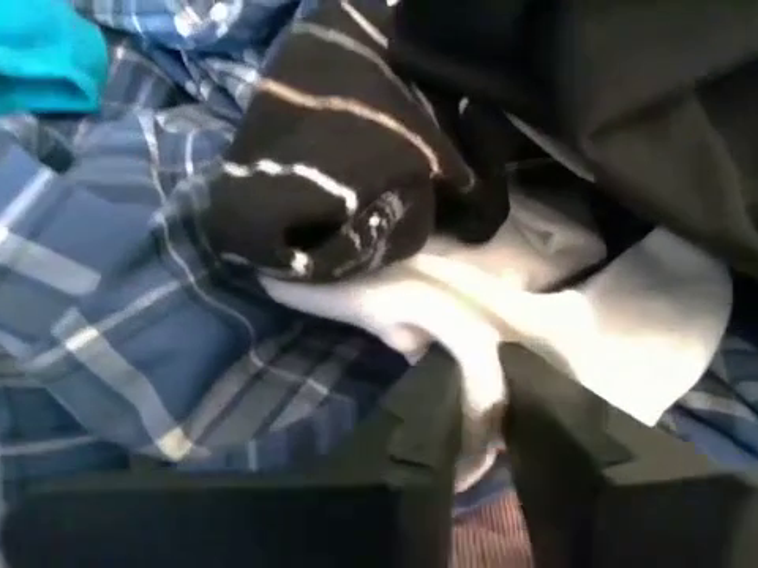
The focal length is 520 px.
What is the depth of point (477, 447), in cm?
9.7
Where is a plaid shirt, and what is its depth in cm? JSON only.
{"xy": [105, 360], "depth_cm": 10.0}
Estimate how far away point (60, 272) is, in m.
0.10
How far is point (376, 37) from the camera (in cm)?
12.7
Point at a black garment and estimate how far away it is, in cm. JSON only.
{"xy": [346, 179], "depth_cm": 10.5}
